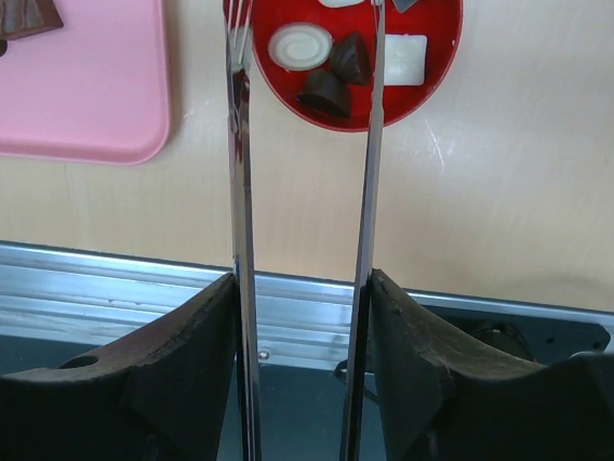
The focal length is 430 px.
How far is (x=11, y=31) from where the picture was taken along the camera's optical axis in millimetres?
236

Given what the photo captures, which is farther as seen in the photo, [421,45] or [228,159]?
[228,159]

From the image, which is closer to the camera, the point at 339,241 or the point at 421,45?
the point at 421,45

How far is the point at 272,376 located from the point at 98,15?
29.7 centimetres

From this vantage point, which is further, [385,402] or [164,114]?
[164,114]

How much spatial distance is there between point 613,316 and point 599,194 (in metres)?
0.117

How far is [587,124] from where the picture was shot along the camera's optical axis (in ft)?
0.880

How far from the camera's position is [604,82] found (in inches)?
10.07

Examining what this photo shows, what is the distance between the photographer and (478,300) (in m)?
0.336

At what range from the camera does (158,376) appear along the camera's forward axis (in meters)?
0.073

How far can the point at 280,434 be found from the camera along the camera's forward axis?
0.412 metres

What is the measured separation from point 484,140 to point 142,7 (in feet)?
0.734

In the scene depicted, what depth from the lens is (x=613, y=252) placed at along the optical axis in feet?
1.025

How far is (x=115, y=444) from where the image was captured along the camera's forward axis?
0.060 metres

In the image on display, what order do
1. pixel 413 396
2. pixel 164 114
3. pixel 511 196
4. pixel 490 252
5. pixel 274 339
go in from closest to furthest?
pixel 413 396 → pixel 164 114 → pixel 511 196 → pixel 490 252 → pixel 274 339

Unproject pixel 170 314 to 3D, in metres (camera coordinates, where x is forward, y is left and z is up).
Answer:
(0.105, 0.033, -0.020)

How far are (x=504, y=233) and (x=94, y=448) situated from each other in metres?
0.304

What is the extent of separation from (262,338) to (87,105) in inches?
8.46

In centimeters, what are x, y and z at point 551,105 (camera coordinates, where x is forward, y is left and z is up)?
(26.3, -15.5, 7.9)

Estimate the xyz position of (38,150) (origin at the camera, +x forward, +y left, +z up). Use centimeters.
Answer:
(28.1, 17.6, 5.2)

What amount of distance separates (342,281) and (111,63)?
8.45 inches

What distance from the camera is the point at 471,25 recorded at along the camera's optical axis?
24.3 cm

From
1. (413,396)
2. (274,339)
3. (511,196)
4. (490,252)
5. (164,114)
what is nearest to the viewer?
(413,396)
